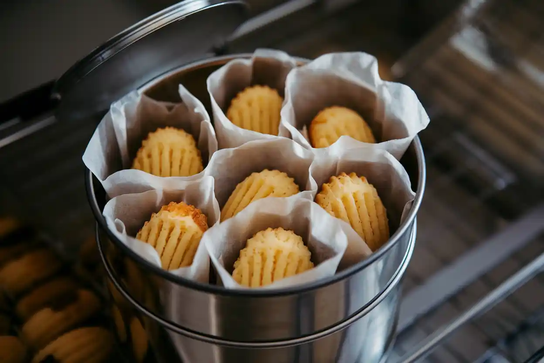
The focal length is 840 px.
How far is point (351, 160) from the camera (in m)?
0.483
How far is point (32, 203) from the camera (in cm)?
59.3
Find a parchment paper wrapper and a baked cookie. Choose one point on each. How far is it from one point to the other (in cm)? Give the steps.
Parchment paper wrapper: pixel (355, 96), depth ≈ 52.0 cm
Baked cookie: pixel (258, 190), depth ≈ 47.5 cm
Gap in the image plane ≈ 8.3 cm
Depth gap = 52.0 - 47.5 = 4.5 cm
Straight-line distance = √(gap in the image plane² + depth gap²) = √(8.3² + 4.5²) = 9.4 cm
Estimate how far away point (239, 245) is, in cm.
45.9
